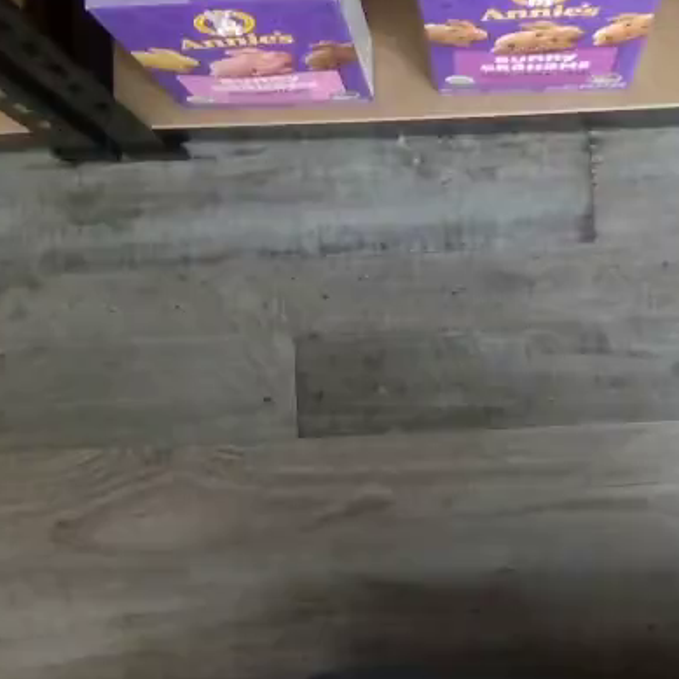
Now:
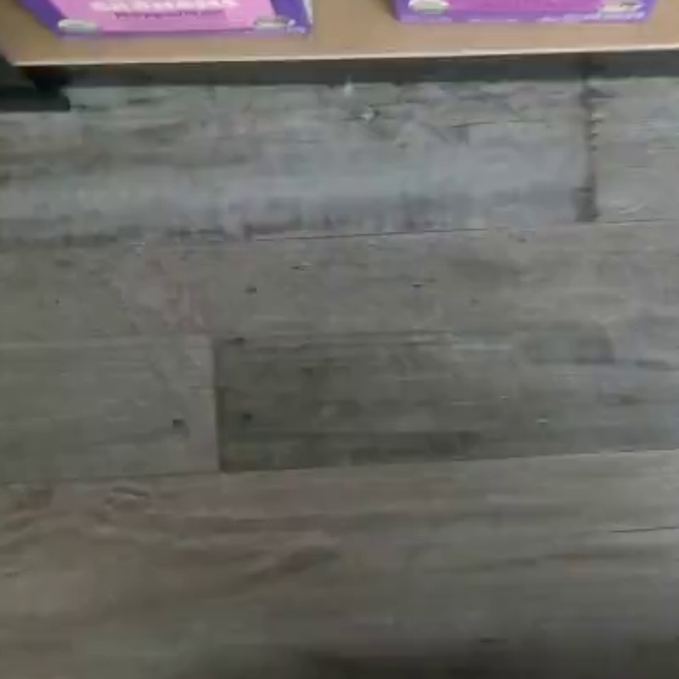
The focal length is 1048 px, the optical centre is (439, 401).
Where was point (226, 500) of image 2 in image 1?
[303, 459]
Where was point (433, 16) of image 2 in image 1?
[464, 88]
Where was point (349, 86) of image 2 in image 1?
[402, 139]
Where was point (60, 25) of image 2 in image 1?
[187, 100]
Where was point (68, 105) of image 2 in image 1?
[188, 156]
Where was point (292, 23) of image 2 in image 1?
[358, 96]
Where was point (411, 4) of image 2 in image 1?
[447, 80]
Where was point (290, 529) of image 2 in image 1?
[353, 483]
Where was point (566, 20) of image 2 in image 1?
[566, 89]
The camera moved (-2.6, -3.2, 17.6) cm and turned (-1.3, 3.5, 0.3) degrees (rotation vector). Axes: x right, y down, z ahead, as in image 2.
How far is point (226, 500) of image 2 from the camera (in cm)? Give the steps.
Match in image 1: (303, 459)
Lens distortion: small
Corrected for the turn = (303, 459) rotated by (1.3, -3.5, -0.3) degrees = (238, 437)
Shift in y = 437 - 500 = -63 px
Pixels from centre = 437 - 401 = 36 px
Depth = (focal length * move down - pixels from centre * move ahead) / shift = (1048 * (-3.2) - 36 * 17.6) / (-63) = (-3353.6 - 633.6) / (-63) = -3987.2 / (-63) = 63.3 cm
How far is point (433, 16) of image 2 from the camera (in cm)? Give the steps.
Match in image 1: (464, 88)
Lens distortion: small
Corrected for the turn = (464, 88) rotated by (1.3, -3.5, -0.3) degrees = (398, 62)
Shift in y = 62 - 16 = 46 px
Pixels from centre = 62 - 401 = -339 px
Depth = (focal length * move down - pixels from centre * move ahead) / shift = (1048 * (-3.2) - (-339) * 17.6) / 46 = (-3353.6 - (-5966.4)) / 46 = 2612.8 / 46 = 56.8 cm
